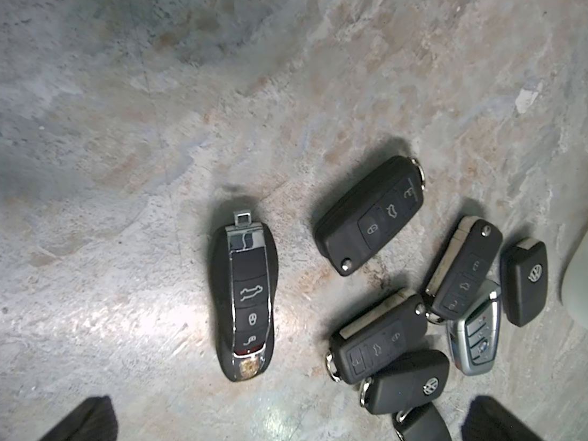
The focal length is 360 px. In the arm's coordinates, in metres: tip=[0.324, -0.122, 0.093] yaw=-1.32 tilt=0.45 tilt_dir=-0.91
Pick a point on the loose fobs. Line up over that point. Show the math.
Loose fobs: pixel (245, 294)
Spot straight below the gripper: (222, 289)
Offset right in the picture ≈ 0.008 m
Offset up in the picture ≈ -0.003 m
Picture right, in the arm's axes = (cos(yaw), sin(yaw)) = (cos(-1.32), sin(-1.32)) = (0.248, -0.969)
Picture up, in the arm's axes = (-sin(yaw), cos(yaw)) = (0.969, 0.248)
Move = offset right × picture right + offset up × picture up = 0.008 × (0.248, -0.969) + (-0.003) × (0.969, 0.248) = (-0.001, -0.008) m
New position = tip + move = (0.324, -0.122) + (-0.001, -0.008) = (0.323, -0.130) m
Distance to move = √((-0.001)² + (-0.008)²) = 0.008 m
Lined up before moving (within 0.02 m)? 0.008 < 0.02, so yes
